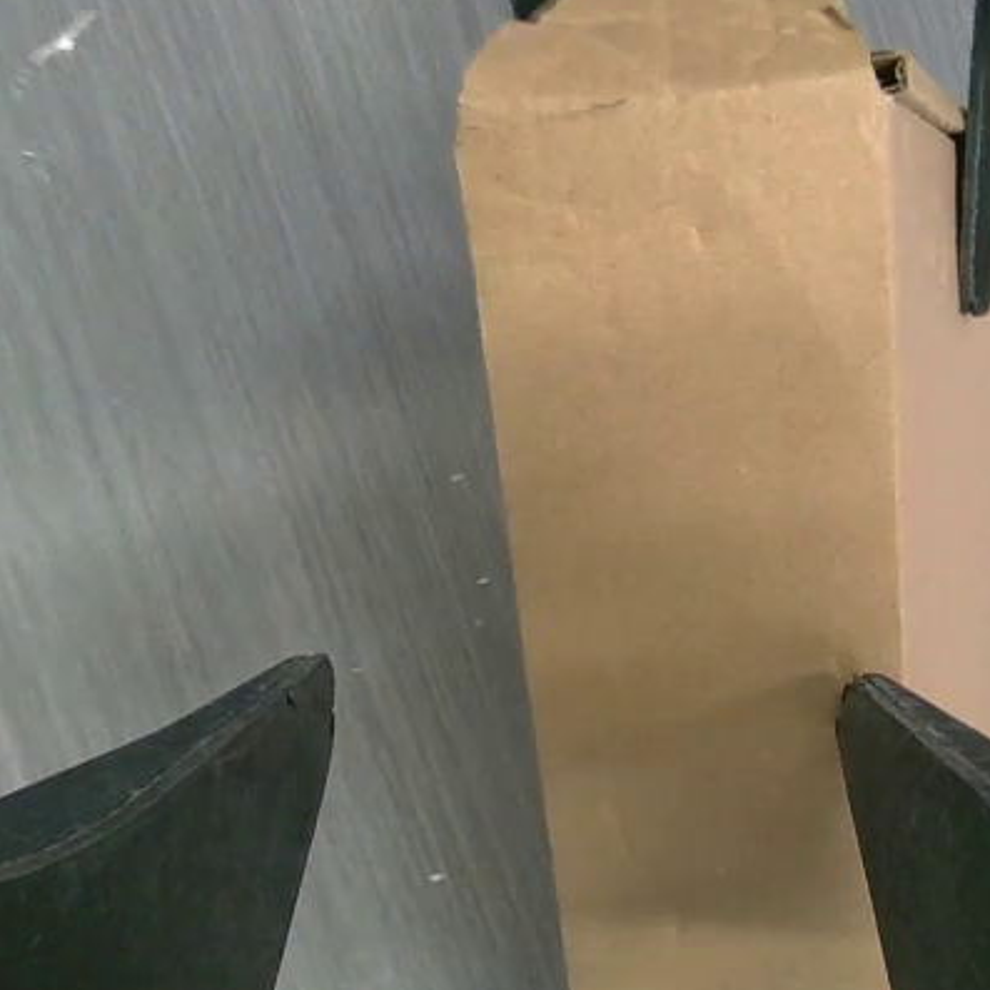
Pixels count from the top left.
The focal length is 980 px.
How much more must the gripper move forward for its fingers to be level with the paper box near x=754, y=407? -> 2.8 centimeters.
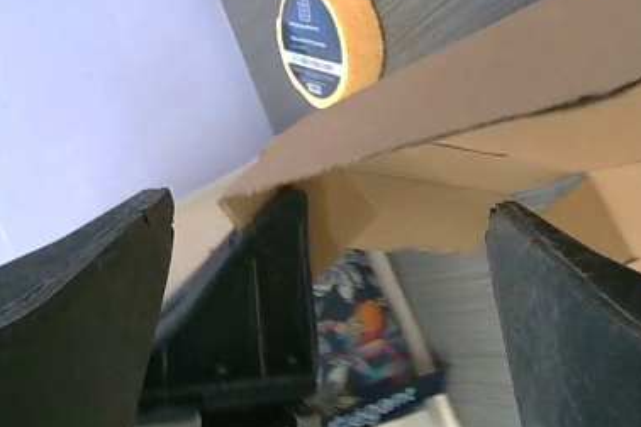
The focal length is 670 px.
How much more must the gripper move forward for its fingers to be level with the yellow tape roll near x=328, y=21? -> 32.0 centimeters.
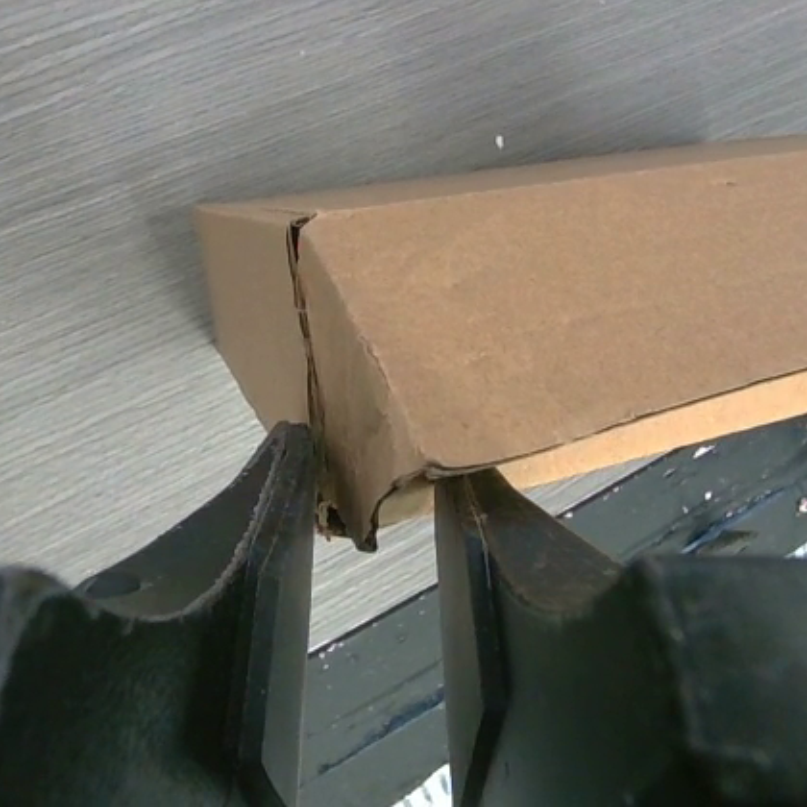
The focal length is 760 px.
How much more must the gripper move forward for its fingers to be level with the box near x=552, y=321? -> 0.6 centimeters.
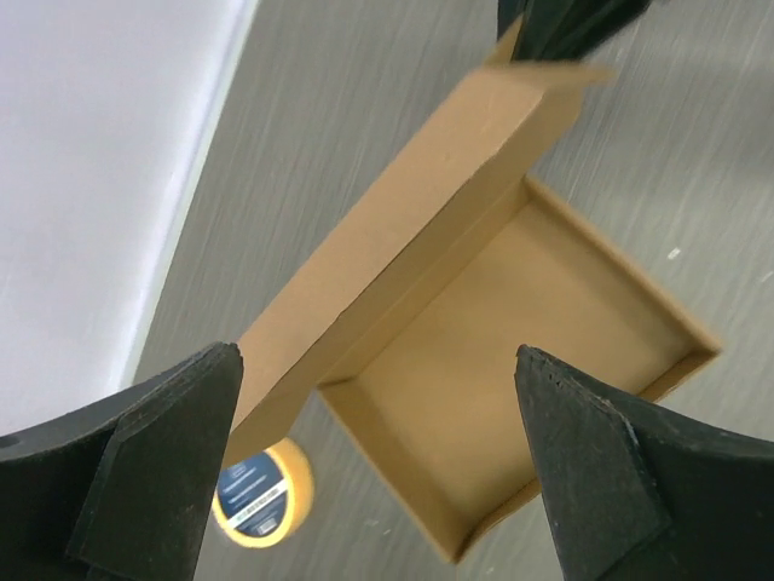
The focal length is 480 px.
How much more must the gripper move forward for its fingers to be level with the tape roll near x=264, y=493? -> 6.8 centimeters.
